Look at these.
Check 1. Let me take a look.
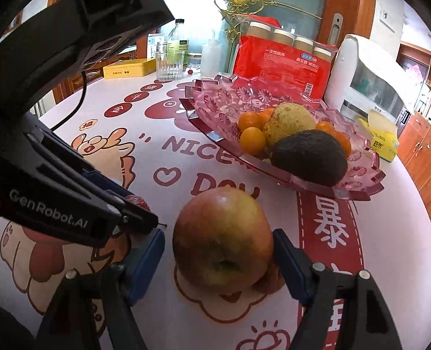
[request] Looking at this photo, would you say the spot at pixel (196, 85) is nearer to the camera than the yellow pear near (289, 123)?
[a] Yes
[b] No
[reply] [b]
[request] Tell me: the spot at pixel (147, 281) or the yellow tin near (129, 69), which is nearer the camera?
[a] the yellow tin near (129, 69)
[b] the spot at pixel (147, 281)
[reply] [b]
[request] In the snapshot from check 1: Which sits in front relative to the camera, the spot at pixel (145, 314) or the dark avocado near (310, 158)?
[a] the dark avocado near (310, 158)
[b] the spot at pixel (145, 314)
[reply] [b]
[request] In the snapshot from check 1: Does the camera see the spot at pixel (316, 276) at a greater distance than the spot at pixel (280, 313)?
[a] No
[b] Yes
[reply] [a]
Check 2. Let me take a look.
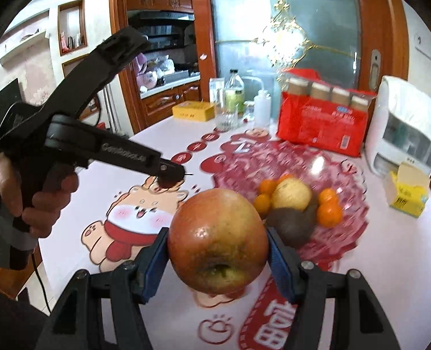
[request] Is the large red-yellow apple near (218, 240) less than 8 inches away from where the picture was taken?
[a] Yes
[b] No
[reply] [a]
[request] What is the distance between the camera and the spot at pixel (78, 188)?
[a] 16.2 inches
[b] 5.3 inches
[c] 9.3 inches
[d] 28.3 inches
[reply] [a]
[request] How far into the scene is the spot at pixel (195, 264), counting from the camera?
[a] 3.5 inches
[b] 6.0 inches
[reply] [a]
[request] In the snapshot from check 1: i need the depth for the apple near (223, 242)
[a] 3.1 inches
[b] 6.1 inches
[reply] [a]
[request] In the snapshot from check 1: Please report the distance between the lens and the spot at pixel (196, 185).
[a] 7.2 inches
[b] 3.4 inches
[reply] [a]
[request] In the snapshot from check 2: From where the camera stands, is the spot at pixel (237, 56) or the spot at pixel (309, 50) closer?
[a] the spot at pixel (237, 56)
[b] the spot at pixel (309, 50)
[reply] [b]
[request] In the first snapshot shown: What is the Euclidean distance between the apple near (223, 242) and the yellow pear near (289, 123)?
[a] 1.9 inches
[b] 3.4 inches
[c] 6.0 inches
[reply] [c]
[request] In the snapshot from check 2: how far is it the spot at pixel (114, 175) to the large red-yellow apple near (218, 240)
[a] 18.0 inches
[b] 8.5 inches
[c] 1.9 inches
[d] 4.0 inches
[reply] [a]
